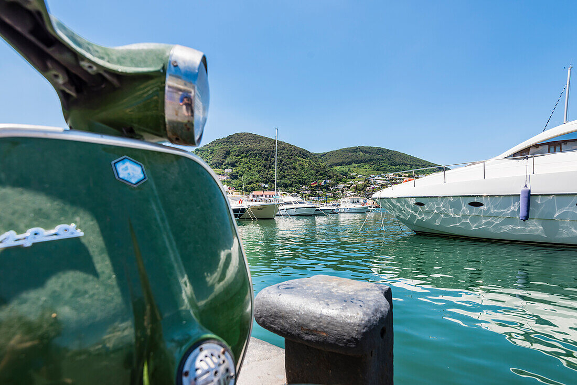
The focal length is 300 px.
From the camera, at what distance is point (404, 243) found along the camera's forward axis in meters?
10.2

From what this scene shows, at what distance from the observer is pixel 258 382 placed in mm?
1829

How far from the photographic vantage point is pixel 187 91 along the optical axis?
802 millimetres

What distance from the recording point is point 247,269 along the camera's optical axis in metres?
0.95

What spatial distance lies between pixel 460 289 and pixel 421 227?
7220 mm

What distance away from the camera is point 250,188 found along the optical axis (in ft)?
221

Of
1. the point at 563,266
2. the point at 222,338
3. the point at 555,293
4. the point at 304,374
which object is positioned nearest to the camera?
the point at 222,338

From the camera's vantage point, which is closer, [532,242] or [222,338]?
[222,338]

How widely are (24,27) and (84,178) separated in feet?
1.17

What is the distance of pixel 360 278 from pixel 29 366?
5.50 m

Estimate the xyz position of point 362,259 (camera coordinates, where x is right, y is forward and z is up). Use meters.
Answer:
(1.90, 7.60, -1.71)

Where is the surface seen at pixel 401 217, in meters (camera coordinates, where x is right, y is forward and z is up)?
(4.55, 12.02, -1.03)

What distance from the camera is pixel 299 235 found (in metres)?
14.4

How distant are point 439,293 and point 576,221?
6842 millimetres

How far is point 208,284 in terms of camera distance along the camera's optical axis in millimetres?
803

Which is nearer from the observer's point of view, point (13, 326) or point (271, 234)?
point (13, 326)

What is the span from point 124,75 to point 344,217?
105 feet

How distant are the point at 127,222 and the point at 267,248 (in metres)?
9.84

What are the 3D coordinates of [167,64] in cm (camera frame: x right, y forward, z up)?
(-32, 80, 34)

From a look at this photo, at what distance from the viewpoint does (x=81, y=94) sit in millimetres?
826

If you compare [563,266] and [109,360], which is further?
[563,266]

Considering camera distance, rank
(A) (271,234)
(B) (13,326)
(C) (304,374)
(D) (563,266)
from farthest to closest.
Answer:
(A) (271,234) > (D) (563,266) > (C) (304,374) > (B) (13,326)

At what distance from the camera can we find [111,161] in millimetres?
730
